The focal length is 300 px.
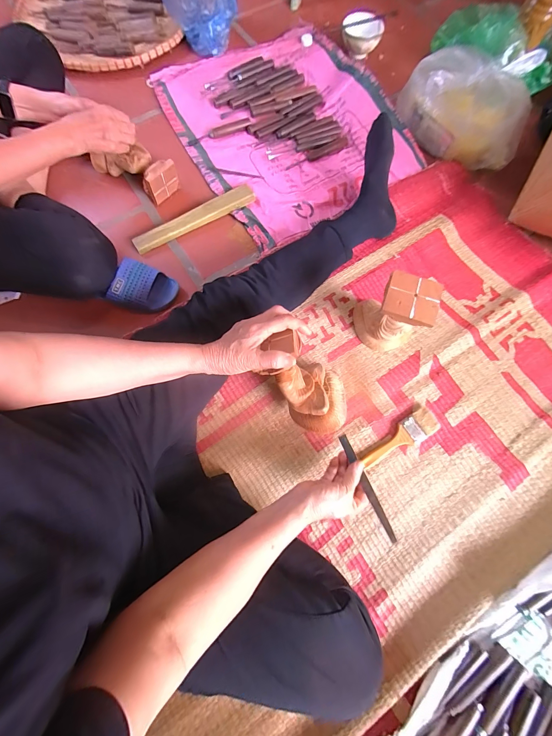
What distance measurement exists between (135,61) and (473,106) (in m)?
0.82

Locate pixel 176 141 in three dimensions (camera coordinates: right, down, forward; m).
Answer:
(-0.240, -0.542, 0.718)

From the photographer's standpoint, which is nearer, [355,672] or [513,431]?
[355,672]

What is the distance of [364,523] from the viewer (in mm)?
504

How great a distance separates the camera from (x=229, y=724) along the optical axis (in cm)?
42.4

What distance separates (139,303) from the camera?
58.0 cm

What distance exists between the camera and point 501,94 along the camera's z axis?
59.8 cm

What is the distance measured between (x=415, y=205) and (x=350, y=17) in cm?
54.0

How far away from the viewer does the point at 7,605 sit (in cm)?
17.0

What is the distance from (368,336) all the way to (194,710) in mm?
640

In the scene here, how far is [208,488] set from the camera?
18.63 inches

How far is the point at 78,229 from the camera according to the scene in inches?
18.93

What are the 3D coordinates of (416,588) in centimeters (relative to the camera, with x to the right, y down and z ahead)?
(22.2, 34.8, 47.3)

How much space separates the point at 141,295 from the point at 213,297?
188mm

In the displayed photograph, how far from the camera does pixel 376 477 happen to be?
20.64 inches

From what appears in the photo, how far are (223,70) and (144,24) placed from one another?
0.26 m

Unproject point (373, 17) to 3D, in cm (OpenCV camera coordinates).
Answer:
(24.7, -89.0, 76.1)

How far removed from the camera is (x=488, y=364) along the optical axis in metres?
0.58

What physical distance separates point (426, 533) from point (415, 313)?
1.190 feet

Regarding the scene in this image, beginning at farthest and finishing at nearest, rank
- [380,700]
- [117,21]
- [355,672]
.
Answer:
[117,21]
[380,700]
[355,672]

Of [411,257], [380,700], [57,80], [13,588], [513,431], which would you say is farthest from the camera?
[57,80]

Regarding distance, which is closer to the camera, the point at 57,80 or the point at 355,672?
the point at 355,672

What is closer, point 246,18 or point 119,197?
point 119,197
